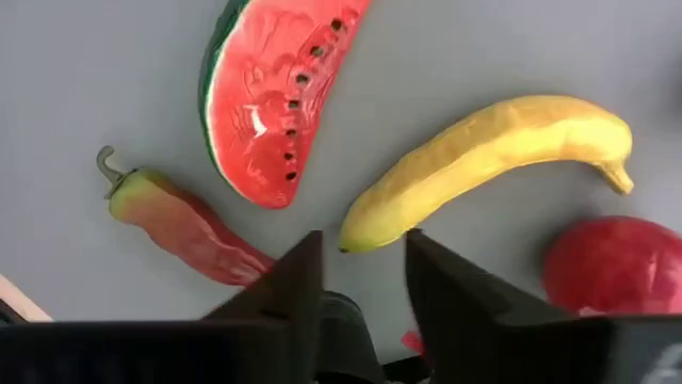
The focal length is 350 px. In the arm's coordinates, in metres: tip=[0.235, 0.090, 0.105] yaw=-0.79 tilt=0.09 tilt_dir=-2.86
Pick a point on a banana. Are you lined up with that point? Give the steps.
Banana: at (501, 144)
Going straight down, the gripper lands at: (365, 143)
Offset right in the image ~ 0.069 m
Offset up in the image ~ 0.010 m
Image right, in the arm's axes = (cos(yaw), sin(yaw)) = (cos(-0.79), sin(-0.79)) = (0.704, -0.710)
Image up, in the arm's axes = (-sin(yaw), cos(yaw)) = (0.710, 0.704)
Move = offset right * image right + offset up * image up = 0.069 * (0.704, -0.710) + 0.010 * (0.710, 0.704) = (0.056, -0.042) m
Goal = tip + move = (0.235, 0.090) + (0.056, -0.042) = (0.291, 0.048) m
Length of the move = sqrt(0.056**2 + (-0.042)**2) = 0.070 m
Lined up (within 0.02 m)? 0.070 >= 0.02, so no
